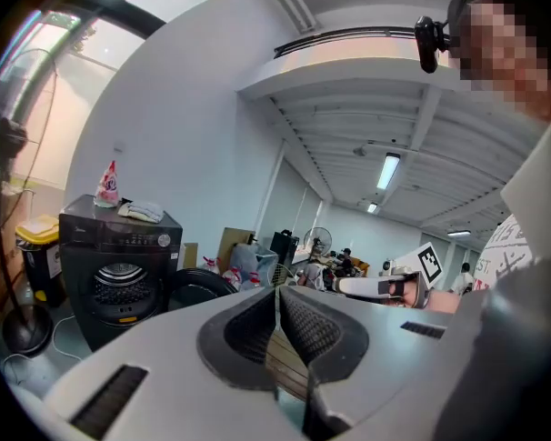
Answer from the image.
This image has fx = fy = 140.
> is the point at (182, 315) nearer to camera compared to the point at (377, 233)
Yes.
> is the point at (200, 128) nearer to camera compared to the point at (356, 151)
Yes.
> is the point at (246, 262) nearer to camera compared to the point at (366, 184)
Yes.
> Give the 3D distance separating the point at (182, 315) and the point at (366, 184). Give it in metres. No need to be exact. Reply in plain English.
approx 4.1 meters
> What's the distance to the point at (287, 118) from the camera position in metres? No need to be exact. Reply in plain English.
Approximately 1.9 meters.
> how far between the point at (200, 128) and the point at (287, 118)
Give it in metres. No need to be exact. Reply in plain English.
Looks like 1.5 meters.
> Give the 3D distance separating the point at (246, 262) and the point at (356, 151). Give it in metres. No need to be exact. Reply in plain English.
Around 2.1 meters.
